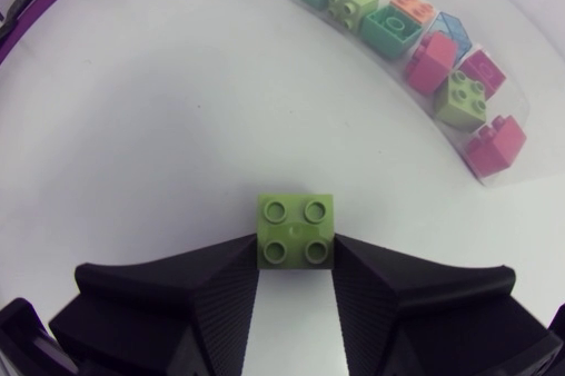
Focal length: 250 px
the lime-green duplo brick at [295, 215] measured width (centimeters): 3
